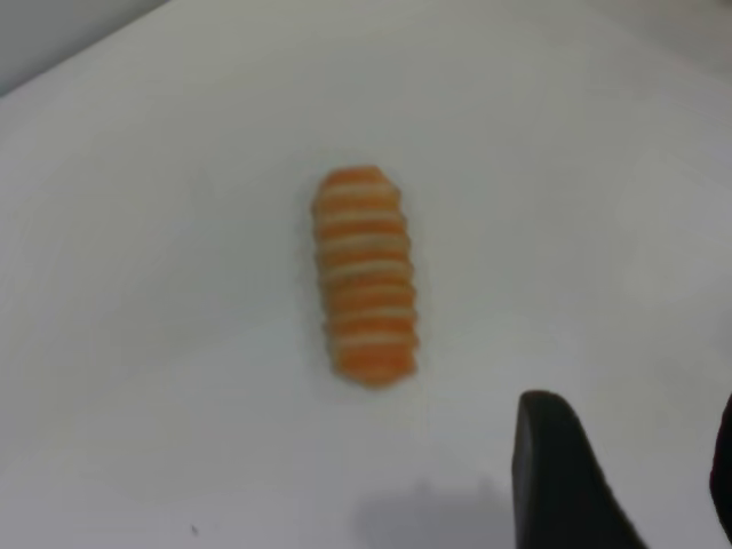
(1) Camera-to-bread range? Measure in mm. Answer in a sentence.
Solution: It's roughly 444 millimeters from the lens.
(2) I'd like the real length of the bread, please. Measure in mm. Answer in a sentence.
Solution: I'd put the bread at 153 millimeters.
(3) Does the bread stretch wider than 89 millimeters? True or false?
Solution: False
